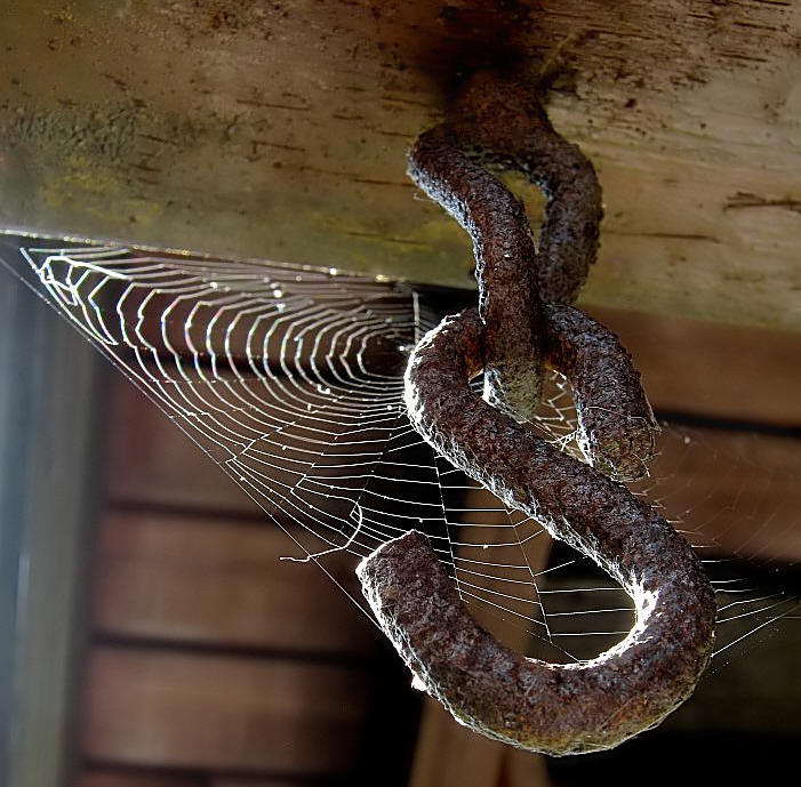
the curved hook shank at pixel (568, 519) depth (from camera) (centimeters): 32.3
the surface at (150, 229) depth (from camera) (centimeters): 44.9
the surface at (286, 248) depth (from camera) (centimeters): 45.6
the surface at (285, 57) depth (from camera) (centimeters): 39.9
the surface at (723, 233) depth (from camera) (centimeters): 45.6
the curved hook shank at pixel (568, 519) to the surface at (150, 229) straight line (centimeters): 17.5
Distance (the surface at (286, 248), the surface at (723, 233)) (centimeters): 12.1
